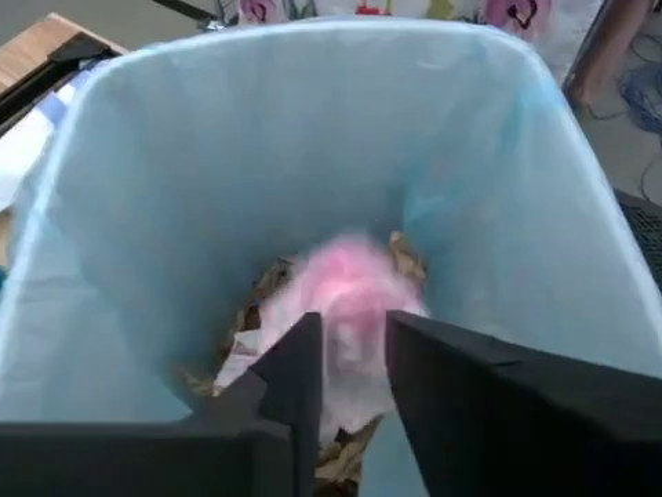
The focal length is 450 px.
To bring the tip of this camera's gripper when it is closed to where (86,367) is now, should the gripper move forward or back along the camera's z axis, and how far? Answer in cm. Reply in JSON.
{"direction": "forward", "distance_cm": 3.6}

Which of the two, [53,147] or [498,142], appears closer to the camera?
[53,147]

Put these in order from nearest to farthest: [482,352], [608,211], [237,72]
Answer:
[482,352] < [608,211] < [237,72]

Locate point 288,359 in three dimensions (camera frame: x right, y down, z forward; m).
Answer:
(-0.007, 0.020, 0.078)

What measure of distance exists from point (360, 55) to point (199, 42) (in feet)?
0.211

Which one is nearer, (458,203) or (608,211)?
(608,211)

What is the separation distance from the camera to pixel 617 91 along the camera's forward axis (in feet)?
5.552

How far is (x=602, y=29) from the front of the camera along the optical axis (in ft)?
4.333

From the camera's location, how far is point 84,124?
15.8 centimetres

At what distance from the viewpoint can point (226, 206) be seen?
23.7 cm

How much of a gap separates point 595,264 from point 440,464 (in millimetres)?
98

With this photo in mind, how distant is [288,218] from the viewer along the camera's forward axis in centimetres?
26.0

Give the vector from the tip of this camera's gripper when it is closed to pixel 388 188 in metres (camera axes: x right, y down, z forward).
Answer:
(0.024, -0.050, 0.125)

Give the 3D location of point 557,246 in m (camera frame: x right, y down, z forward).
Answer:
(0.076, -0.001, 0.153)

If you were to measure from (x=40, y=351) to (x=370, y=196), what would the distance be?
168 mm

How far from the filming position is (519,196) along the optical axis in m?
0.174

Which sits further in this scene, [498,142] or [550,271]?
[498,142]

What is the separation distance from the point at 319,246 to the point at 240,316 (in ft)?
0.227

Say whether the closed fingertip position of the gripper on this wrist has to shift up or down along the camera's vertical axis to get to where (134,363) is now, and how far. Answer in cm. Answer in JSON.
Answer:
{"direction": "down", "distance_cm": 2.8}

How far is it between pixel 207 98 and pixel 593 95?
1.740m

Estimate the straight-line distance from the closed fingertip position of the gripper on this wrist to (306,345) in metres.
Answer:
0.026

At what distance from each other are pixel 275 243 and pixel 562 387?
9.19 inches

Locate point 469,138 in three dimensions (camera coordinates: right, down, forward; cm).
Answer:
(5.9, -4.7, 19.4)

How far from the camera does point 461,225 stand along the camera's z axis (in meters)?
0.215

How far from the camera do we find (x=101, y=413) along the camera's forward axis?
0.494ft

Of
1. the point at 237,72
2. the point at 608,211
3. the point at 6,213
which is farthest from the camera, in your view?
the point at 6,213

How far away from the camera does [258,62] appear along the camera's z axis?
0.589ft
